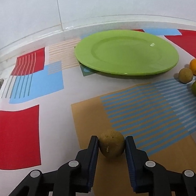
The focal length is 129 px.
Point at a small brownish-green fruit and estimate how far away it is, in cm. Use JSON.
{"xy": [112, 143], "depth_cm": 10.8}
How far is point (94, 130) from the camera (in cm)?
14.6
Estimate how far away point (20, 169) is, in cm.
11.0
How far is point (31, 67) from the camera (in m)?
0.245
